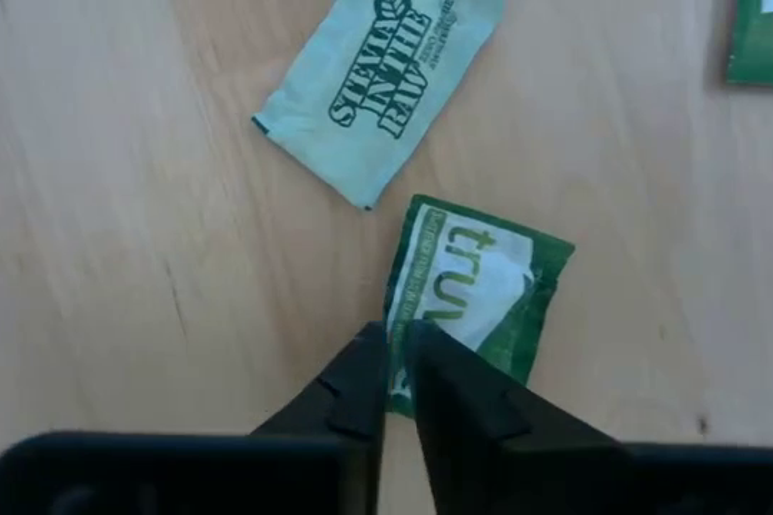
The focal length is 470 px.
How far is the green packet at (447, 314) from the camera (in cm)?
8.9
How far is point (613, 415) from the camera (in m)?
0.090
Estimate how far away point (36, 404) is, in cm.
9.3
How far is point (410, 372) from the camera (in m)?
0.093
